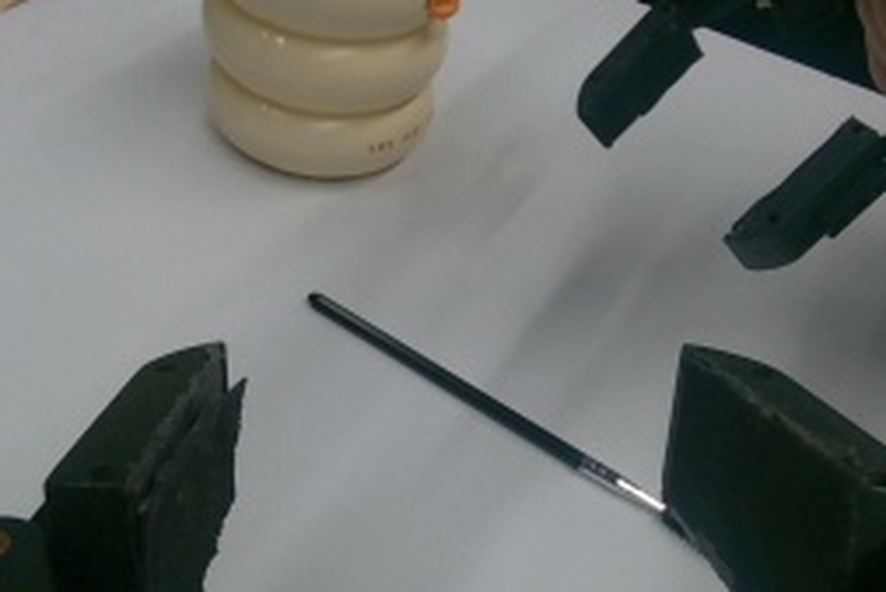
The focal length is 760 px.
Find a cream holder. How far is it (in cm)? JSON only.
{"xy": [330, 8], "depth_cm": 26.5}
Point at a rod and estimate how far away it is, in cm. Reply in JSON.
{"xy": [551, 446], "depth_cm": 25.4}
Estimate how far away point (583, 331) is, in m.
0.294
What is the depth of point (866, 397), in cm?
29.4
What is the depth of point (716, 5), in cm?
21.6
